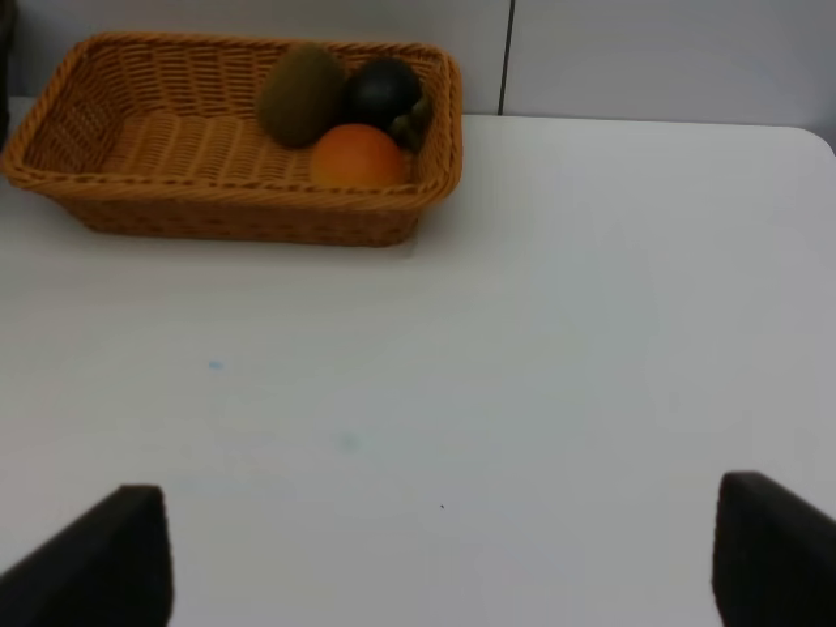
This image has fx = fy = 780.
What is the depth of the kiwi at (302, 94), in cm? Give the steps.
Real size ≈ 8.5 cm
Opposite edges: (271, 136), (333, 56)
Size in pixels = √((333 - 271)² + (136 - 56)²) = 101 px
Distance = focal length · real size / size in pixels = 780 · 8.5 / 101 = 65.6 cm
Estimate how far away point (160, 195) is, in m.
0.55
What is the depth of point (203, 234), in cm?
60.5
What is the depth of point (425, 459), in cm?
47.7
